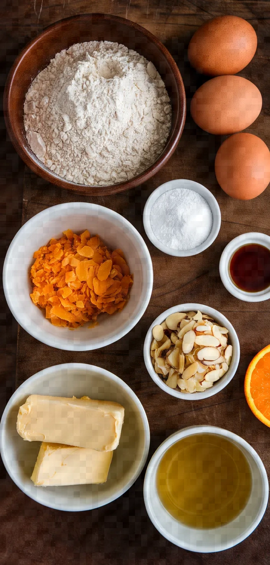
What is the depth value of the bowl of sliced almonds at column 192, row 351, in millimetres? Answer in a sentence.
From the lens, the bowl of sliced almonds at column 192, row 351 is about 431 mm away.
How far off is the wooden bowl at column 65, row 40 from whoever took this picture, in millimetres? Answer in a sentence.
The camera sees the wooden bowl at column 65, row 40 at a depth of 446 mm.
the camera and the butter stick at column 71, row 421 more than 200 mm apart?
yes
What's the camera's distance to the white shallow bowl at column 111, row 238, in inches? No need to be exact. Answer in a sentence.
Measured from the camera, the white shallow bowl at column 111, row 238 is 18 in away.
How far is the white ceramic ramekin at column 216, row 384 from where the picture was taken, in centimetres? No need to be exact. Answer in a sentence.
The camera sees the white ceramic ramekin at column 216, row 384 at a depth of 43 cm.
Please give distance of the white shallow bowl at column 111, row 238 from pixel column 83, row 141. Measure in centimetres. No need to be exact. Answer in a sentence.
Measured in 3D, the distance from the white shallow bowl at column 111, row 238 to pixel column 83, row 141 is 9 cm.
